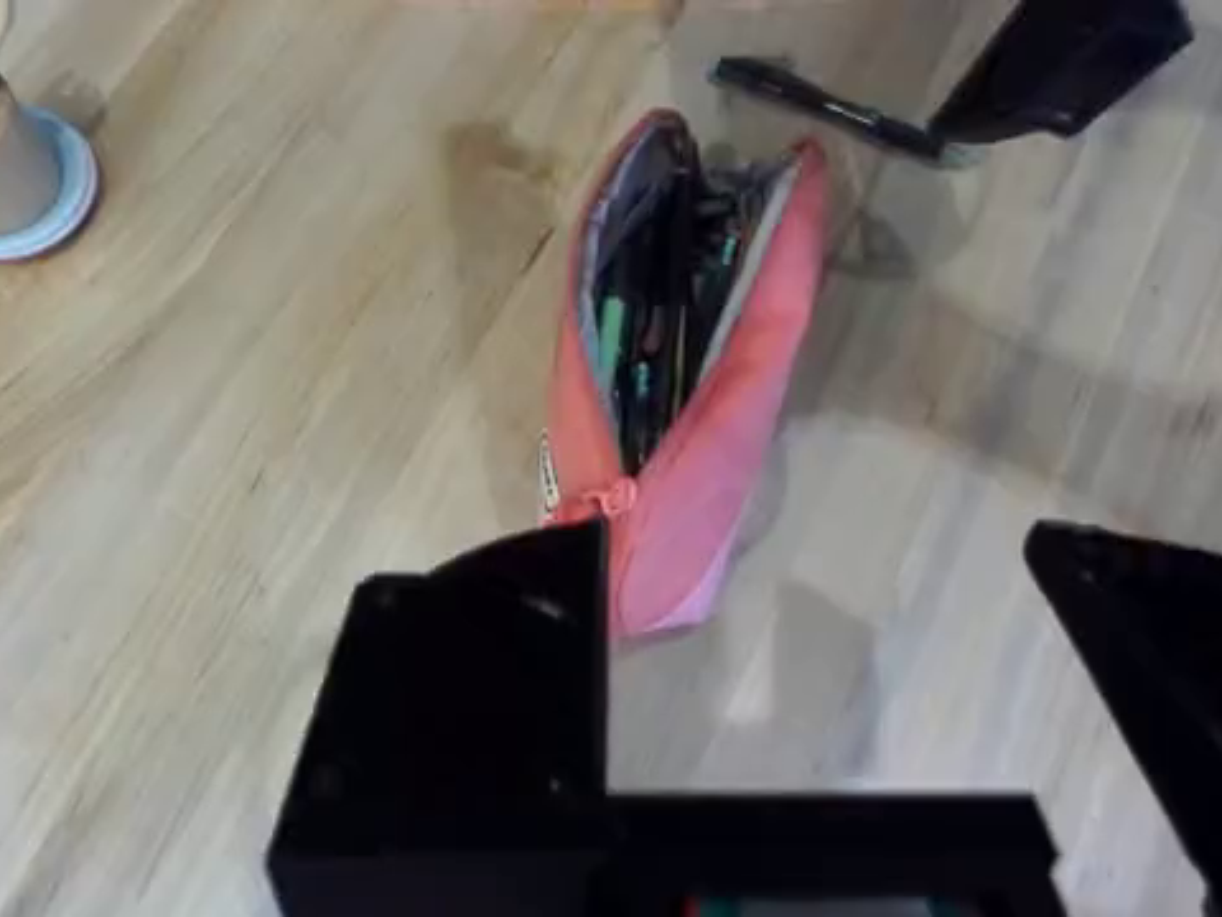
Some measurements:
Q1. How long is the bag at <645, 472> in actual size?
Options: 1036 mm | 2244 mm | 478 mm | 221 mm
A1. 221 mm

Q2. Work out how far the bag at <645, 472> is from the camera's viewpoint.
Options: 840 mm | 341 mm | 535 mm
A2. 341 mm

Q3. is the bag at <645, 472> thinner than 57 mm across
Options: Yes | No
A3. No

